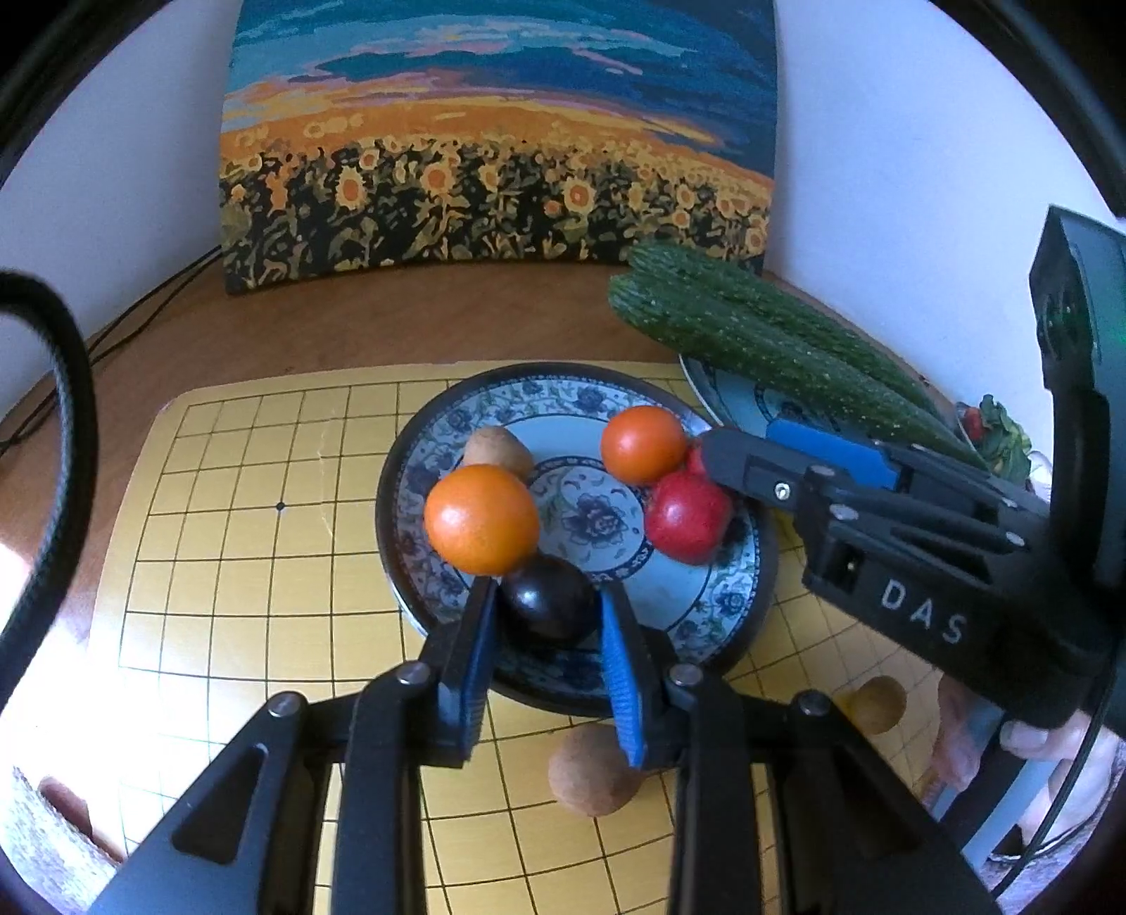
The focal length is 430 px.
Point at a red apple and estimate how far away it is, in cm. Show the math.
Position in the image: (690, 512)
Edge pixels: (669, 557), (703, 477)
Span in the image = sqrt((703 - 669)^2 + (557 - 477)^2) = 87 px
Real span ≈ 2.9 cm
Depth = focal length * real span / span in the image = 430 * 2.9 / 87 = 14.3 cm
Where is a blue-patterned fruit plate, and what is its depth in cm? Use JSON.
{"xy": [557, 408], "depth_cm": 19.0}
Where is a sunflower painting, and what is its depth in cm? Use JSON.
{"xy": [388, 131], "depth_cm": 21.2}
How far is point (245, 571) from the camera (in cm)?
12.5
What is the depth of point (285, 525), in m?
0.140
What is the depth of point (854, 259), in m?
0.352
